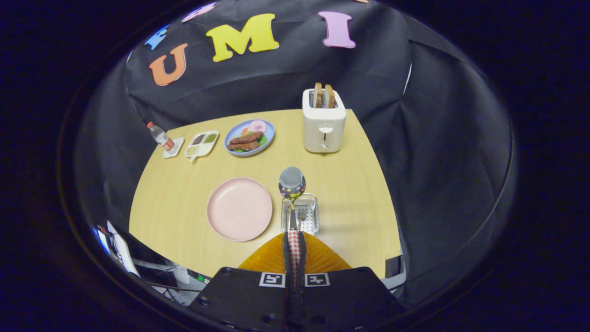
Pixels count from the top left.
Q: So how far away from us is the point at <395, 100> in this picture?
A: 70 centimetres
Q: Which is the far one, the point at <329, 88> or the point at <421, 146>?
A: the point at <421, 146>
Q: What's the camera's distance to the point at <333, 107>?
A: 41 centimetres
